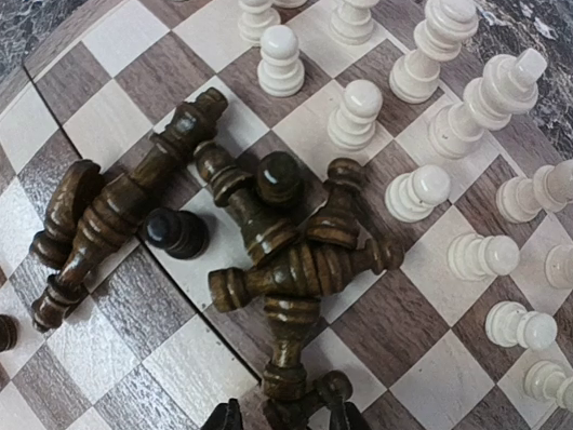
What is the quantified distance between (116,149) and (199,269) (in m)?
0.054

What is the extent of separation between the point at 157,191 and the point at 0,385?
112 millimetres

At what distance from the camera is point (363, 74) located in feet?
0.419

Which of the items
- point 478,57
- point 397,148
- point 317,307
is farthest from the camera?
point 478,57

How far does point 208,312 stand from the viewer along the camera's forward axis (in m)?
0.116

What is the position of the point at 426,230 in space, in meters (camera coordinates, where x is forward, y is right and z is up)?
(0.119, 0.047, -0.005)

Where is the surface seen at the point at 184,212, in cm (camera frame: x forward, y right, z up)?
(11.2, -3.2, 0.1)

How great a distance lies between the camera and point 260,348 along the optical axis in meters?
0.114

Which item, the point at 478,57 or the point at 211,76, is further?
the point at 478,57

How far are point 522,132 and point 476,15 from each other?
2.52 inches

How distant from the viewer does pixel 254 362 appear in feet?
0.373

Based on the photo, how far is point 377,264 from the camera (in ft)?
0.344

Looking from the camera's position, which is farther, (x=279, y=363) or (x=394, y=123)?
(x=394, y=123)

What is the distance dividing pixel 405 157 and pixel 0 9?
0.866 ft

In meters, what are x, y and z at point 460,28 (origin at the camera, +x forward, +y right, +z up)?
(0.081, 0.045, 0.049)

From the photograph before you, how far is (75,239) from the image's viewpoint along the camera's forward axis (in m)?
0.105

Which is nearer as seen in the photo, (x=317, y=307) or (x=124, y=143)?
(x=317, y=307)

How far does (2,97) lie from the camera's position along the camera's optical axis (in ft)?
0.427

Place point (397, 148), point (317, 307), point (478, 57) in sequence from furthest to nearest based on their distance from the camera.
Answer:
1. point (478, 57)
2. point (397, 148)
3. point (317, 307)

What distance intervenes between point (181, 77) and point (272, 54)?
0.043 m

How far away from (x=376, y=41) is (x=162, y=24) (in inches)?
3.37

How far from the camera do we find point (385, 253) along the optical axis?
106mm

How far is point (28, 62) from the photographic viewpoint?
132 mm
